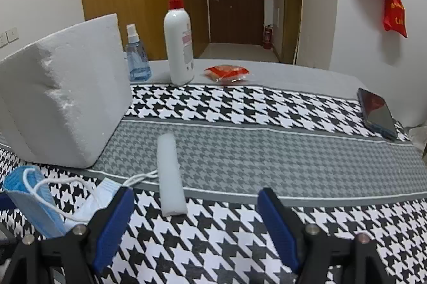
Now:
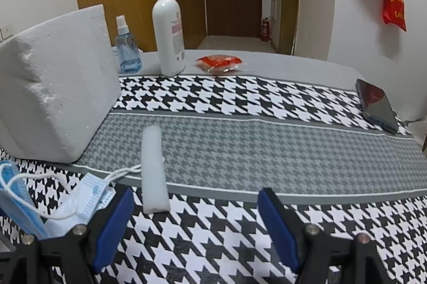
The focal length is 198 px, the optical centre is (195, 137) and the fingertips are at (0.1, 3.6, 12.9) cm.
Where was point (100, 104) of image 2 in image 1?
[114, 112]
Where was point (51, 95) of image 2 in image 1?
[69, 101]
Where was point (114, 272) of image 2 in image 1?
[134, 272]
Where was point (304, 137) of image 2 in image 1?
[309, 145]
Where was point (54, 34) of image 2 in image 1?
[72, 42]
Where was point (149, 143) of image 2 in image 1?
[164, 150]
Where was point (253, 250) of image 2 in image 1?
[264, 249]
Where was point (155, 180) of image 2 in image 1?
[173, 185]
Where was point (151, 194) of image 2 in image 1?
[169, 198]
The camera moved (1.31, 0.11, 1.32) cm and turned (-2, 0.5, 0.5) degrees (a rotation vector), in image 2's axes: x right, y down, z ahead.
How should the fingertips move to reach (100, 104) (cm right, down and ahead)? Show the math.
Same point in image 1: (114, 112)
Lens distortion: too large to triangulate
Estimated depth ≈ 24.9 cm
Right of the camera ≈ -13.1 cm
Down from the camera ≈ -4.5 cm
Offset = (right, down, depth) − fingertips = (-13.1, -4.5, 24.9) − (0.1, 3.6, 12.9) = (-13.2, -8.1, 12.0) cm
Between the fingers? no
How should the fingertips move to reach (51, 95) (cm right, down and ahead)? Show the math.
Same point in image 1: (69, 101)
Lens distortion: too large to triangulate
Estimated depth ≈ 15.1 cm
Right of the camera ≈ -14.0 cm
Down from the camera ≈ -4.1 cm
Offset = (right, down, depth) − fingertips = (-14.0, -4.1, 15.1) − (0.1, 3.6, 12.9) = (-14.1, -7.7, 2.2) cm
Between the fingers? no
